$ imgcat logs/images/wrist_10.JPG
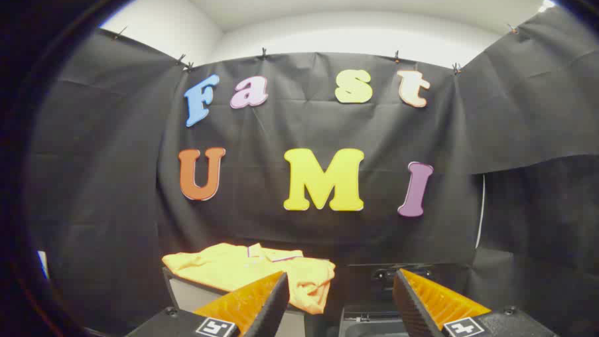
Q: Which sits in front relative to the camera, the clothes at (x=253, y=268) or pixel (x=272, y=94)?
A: The clothes at (x=253, y=268) is the nearer one.
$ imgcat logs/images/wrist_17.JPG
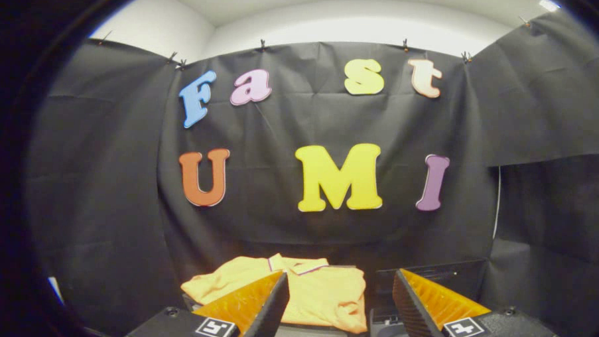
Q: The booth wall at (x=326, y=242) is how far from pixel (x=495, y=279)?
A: About 87 centimetres apart.
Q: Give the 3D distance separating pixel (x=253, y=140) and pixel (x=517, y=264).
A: Roughly 136 centimetres.
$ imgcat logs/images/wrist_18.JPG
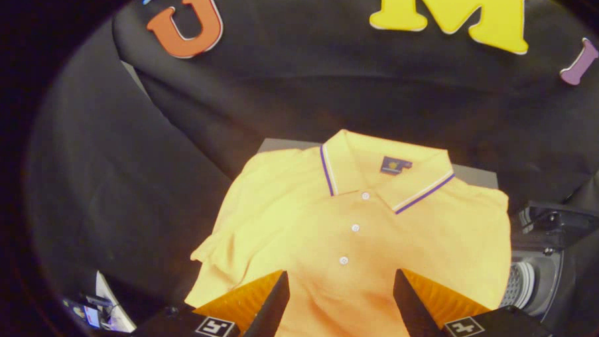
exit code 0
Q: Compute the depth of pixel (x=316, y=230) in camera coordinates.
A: Its depth is about 22 centimetres.
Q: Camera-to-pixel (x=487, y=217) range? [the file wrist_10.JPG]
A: 67 centimetres, roughly.
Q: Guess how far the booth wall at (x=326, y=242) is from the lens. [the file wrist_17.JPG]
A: The booth wall at (x=326, y=242) sits about 92 centimetres away.
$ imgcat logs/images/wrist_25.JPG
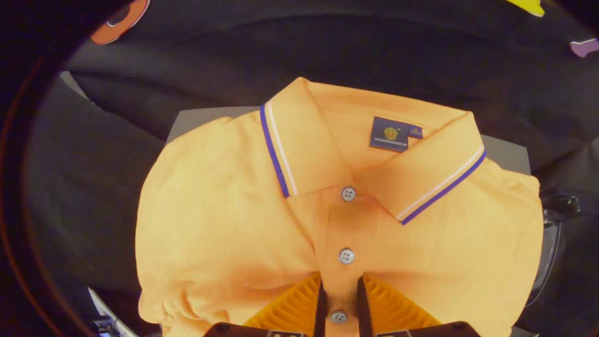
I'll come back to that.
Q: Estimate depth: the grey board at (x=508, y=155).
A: It's about 11 centimetres away.
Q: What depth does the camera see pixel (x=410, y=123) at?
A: Estimated at 13 centimetres.
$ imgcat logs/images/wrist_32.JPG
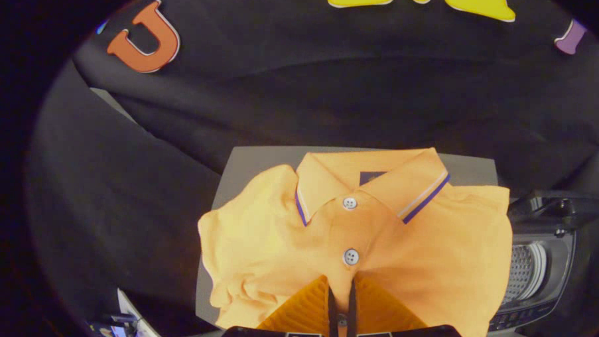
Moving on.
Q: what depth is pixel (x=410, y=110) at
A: Roughly 61 centimetres from the viewpoint.
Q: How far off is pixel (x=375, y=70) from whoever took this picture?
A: Its depth is about 48 centimetres.
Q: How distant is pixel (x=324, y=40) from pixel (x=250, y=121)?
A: 47 centimetres or so.
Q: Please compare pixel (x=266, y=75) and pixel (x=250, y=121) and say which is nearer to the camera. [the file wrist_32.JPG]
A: Pixel (x=266, y=75) is in front.
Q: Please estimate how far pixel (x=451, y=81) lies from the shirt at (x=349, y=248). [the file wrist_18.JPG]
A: That's roughly 58 centimetres.
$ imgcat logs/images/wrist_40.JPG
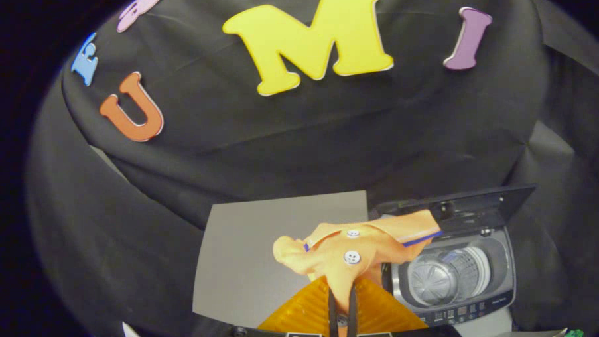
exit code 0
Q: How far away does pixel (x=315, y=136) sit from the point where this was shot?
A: 68 centimetres from the camera.
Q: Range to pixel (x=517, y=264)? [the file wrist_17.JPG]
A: Pixel (x=517, y=264) sits about 42 centimetres away.
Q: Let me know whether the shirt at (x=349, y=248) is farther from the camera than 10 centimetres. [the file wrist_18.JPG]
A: Yes
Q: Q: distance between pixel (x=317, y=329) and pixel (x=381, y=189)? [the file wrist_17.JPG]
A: 71 centimetres or so.
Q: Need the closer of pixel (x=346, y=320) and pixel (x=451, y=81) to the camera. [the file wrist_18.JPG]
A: The closer one is pixel (x=346, y=320).
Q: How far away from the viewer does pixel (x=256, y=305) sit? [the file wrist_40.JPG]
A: It's about 28 centimetres away.
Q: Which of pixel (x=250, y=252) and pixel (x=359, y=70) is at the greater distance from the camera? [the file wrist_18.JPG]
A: pixel (x=359, y=70)
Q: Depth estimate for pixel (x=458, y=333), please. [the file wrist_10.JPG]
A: About 4 centimetres from the camera.
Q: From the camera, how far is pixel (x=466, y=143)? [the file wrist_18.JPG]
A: Maybe 65 centimetres.
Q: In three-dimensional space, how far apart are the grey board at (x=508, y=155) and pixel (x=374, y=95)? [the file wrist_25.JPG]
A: About 12 centimetres apart.
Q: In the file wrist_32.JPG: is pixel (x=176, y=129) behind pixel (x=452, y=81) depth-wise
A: Yes
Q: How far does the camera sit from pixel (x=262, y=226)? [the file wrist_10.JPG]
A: I'd say 101 centimetres.
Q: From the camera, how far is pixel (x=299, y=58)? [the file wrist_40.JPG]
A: It's roughly 43 centimetres from the lens.
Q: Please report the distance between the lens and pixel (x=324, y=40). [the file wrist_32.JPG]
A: Somewhere near 40 centimetres.
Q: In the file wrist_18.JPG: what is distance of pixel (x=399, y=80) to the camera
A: 51 centimetres from the camera.
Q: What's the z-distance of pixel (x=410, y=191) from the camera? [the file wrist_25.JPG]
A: The camera is 12 centimetres from pixel (x=410, y=191).
